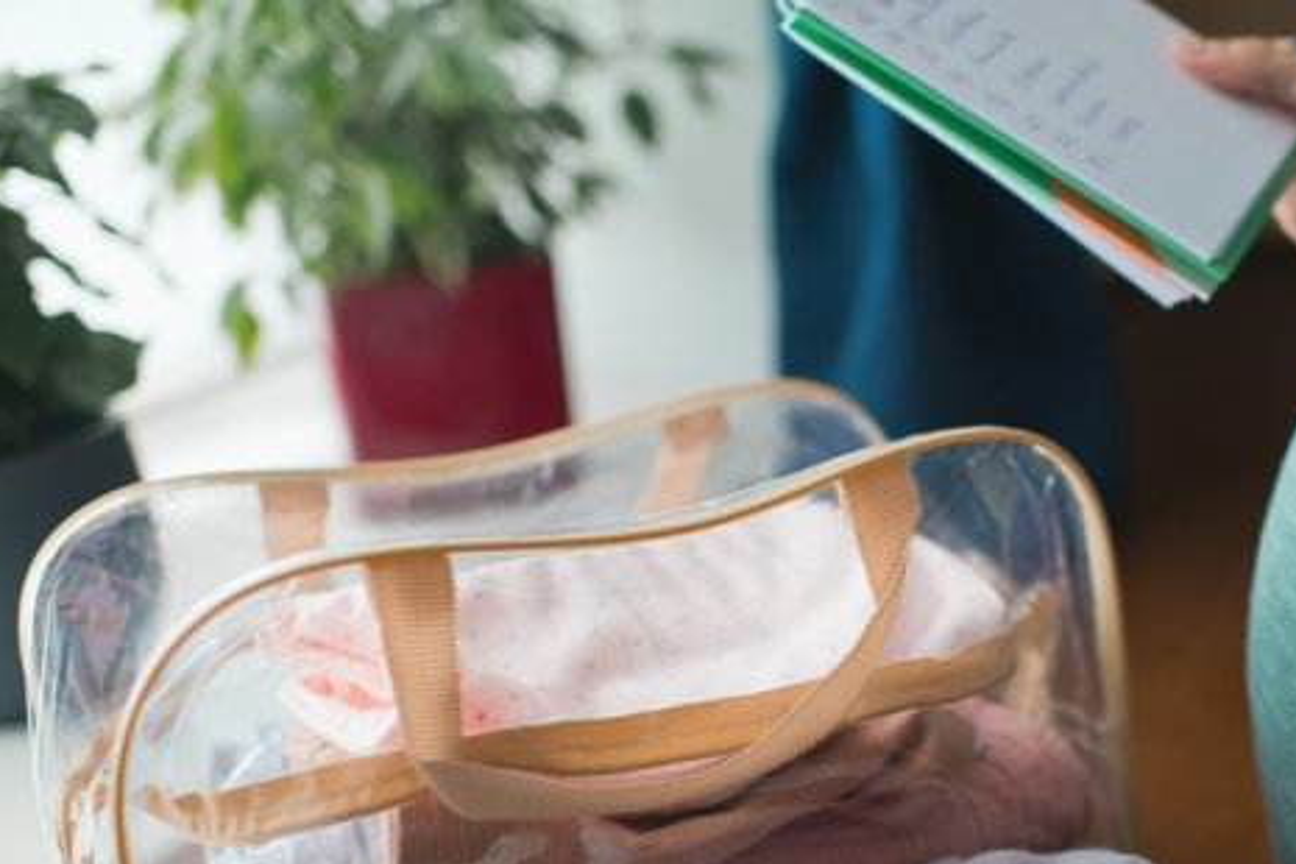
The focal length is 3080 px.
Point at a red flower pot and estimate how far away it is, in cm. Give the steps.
Location: (447, 360)
Endpoints: (335, 377), (556, 341)
Apparent size = sqrt((556 - 335)^2 + (377 - 341)^2) = 224 px
Actual size: about 10.7 cm
Depth = focal length * actual size / apparent size = 3080 * 10.7 / 224 = 147.1 cm
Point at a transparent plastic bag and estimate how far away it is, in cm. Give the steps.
Location: (558, 709)
Endpoints: (40, 792), (1110, 608)
Apparent size = sqrt((1110 - 40)^2 + (792 - 608)^2) = 1086 px
Actual size: about 34.5 cm
Depth = focal length * actual size / apparent size = 3080 * 34.5 / 1086 = 97.8 cm
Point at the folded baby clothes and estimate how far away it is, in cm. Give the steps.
Location: (631, 628)
Endpoints: (285, 673), (982, 578)
Apparent size = sqrt((982 - 285)^2 + (673 - 578)^2) = 703 px
Actual size: about 22.6 cm
Depth = focal length * actual size / apparent size = 3080 * 22.6 / 703 = 99.0 cm
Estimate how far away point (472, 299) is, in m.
1.466
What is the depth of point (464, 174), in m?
1.454
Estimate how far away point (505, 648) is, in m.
0.964
